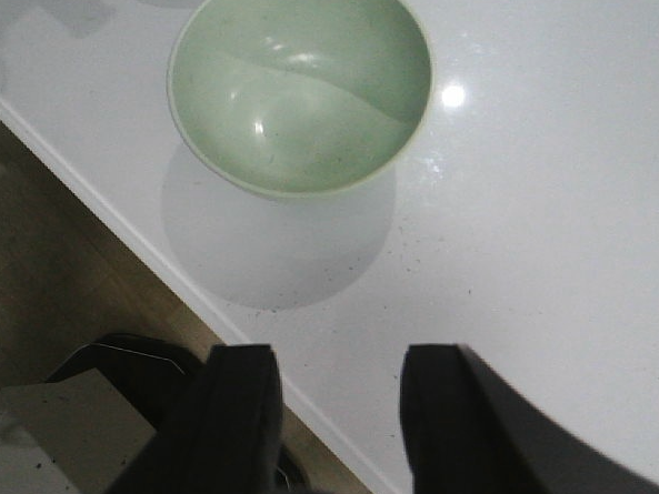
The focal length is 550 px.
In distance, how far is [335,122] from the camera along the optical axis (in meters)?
0.317

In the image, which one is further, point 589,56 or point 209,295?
point 589,56

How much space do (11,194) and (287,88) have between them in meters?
1.163

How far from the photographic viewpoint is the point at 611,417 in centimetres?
28.6

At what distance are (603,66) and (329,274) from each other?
21.7cm

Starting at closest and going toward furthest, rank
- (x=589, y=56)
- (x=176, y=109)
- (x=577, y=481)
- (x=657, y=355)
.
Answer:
(x=577, y=481) < (x=176, y=109) < (x=657, y=355) < (x=589, y=56)

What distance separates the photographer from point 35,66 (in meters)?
0.350

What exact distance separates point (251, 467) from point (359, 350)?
221mm

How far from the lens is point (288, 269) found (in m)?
0.310

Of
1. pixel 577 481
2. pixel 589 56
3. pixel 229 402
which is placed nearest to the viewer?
pixel 577 481

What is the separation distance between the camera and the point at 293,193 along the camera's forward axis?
10.15 inches

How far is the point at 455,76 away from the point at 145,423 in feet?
2.494

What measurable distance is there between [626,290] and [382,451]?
0.159 m

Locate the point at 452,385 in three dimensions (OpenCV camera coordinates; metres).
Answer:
(0.022, 0.025, 0.098)

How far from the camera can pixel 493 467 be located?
80 millimetres

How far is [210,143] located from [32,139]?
135 mm

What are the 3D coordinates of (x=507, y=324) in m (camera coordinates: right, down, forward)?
(0.097, 0.042, 0.300)

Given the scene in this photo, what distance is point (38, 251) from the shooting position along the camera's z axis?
47.72 inches

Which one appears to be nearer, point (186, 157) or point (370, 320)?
point (370, 320)

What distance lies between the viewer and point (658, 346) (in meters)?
0.295

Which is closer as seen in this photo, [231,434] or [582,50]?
[231,434]

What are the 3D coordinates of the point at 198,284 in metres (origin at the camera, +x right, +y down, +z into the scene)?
(-0.074, 0.021, 0.310)

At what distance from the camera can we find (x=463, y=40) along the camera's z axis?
35.0cm
